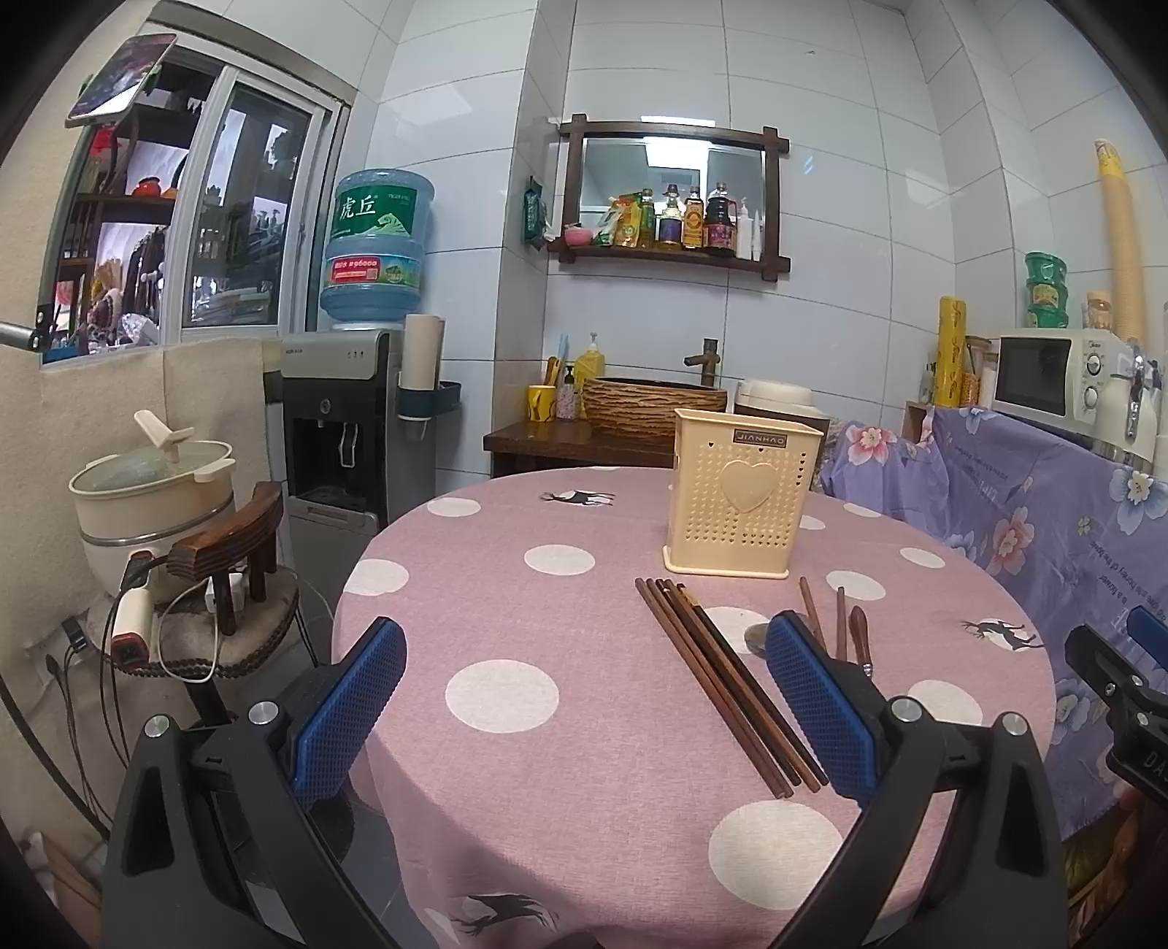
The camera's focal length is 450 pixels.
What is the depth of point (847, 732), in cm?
6.4
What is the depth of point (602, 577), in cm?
42.4
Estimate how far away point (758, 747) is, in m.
0.214
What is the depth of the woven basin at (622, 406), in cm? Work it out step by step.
True size ≈ 14.0 cm
Edges: (650, 439), (656, 381)
Apparent size = √((656 - 650)² + (439 - 381)²) = 58 px
Depth = focal length × true size / apparent size = 450 × 14.0 / 58 = 108.6 cm
